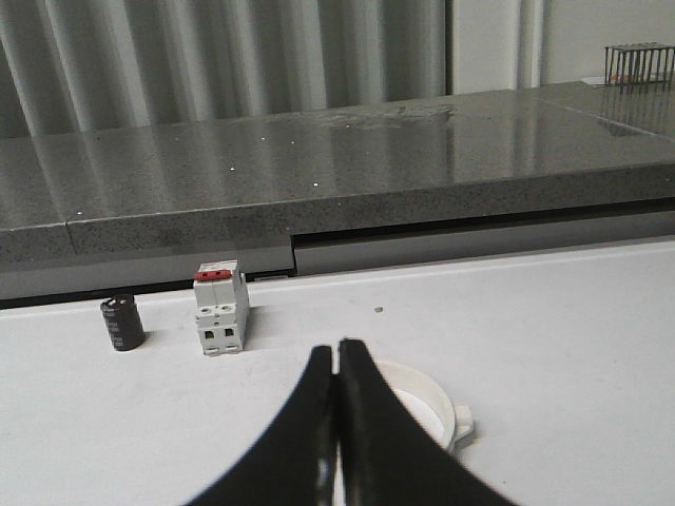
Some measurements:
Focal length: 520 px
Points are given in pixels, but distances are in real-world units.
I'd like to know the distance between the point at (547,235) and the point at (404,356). 26.7 centimetres.
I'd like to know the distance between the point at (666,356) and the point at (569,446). 14.0 centimetres.
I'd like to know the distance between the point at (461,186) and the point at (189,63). 71.1 centimetres.
